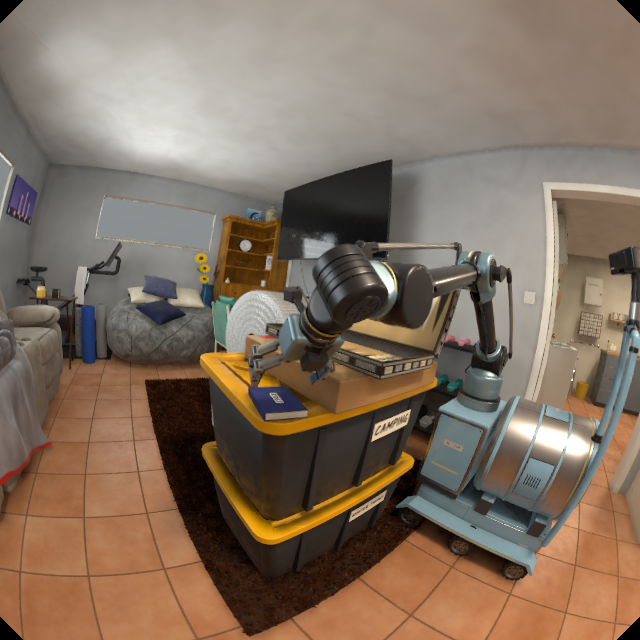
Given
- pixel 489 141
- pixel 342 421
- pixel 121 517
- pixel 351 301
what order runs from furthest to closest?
pixel 489 141
pixel 121 517
pixel 342 421
pixel 351 301

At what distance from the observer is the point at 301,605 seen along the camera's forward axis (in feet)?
1.604

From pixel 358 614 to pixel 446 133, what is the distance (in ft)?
9.310

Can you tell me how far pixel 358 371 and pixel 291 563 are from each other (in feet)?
2.417

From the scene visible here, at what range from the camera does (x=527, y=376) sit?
1421 mm

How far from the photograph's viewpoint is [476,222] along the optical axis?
1.744 m

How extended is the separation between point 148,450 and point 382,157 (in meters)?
3.041

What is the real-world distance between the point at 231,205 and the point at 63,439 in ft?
12.303

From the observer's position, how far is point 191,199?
10.752 ft

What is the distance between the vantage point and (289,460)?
52.4 cm

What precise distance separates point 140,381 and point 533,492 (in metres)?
2.844

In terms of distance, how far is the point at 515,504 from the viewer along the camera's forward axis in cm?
64.8

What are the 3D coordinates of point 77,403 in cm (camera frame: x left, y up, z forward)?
(182.6, -62.9, 131.0)

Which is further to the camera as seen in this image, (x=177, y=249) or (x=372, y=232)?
(x=177, y=249)

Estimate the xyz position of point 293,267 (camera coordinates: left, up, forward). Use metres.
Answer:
(0.375, 0.742, 3.659)

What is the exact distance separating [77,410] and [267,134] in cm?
279.5

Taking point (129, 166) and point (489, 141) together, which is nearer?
point (489, 141)

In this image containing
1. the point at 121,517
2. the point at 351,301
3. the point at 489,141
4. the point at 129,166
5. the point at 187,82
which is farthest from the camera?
the point at 129,166

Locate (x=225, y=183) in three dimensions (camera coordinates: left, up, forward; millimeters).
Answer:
(1365, 1971, 3281)

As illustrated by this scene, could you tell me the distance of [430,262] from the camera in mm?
2083

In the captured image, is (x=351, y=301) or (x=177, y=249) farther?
(x=177, y=249)

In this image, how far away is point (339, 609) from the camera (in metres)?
0.485

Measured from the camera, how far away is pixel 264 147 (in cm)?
225.6
